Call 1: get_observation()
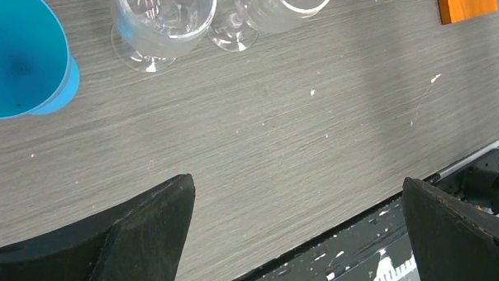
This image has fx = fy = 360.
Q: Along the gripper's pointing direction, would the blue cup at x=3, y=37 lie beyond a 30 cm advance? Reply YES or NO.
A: NO
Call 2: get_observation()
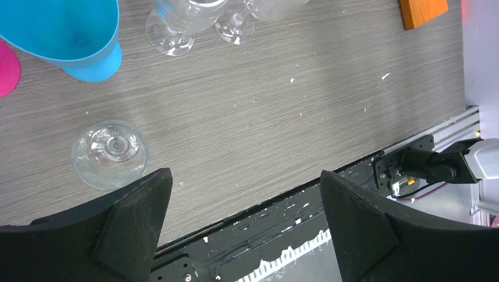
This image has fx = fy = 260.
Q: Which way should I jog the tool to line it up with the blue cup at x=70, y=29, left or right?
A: To line up with the blue cup at x=70, y=29, the gripper must shift left.
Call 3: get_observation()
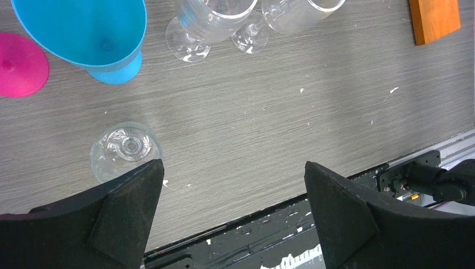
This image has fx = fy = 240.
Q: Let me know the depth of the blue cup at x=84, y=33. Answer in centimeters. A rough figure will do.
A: From the lens, the blue cup at x=84, y=33 is about 25 cm away.
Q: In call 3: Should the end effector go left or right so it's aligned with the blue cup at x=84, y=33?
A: To line up with the blue cup at x=84, y=33, the gripper must shift left.
